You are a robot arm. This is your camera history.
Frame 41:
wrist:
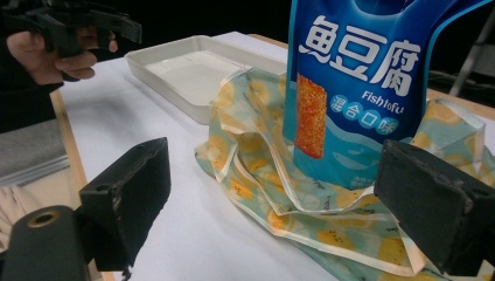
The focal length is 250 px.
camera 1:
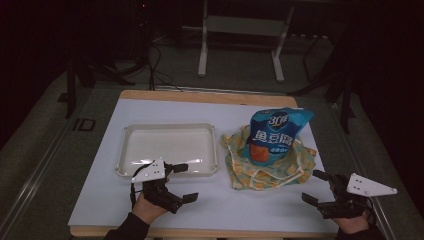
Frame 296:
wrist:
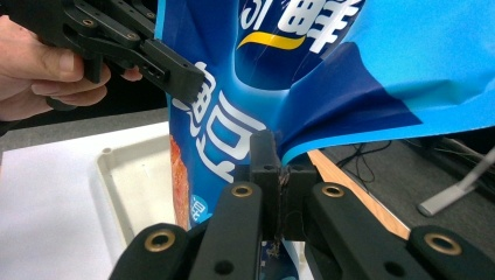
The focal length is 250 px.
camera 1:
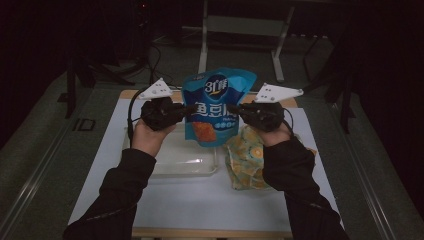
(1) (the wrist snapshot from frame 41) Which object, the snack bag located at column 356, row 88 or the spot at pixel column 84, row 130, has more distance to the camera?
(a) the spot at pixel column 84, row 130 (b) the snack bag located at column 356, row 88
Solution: a
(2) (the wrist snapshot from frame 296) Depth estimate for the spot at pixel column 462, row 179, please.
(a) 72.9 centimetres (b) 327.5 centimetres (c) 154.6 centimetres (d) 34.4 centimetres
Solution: c
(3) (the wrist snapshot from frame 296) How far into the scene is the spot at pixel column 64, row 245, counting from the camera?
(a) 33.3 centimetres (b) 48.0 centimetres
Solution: a
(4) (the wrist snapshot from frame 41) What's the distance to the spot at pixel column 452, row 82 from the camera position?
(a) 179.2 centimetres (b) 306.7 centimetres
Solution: a
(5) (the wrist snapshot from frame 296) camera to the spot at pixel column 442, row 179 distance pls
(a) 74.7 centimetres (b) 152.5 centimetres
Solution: b
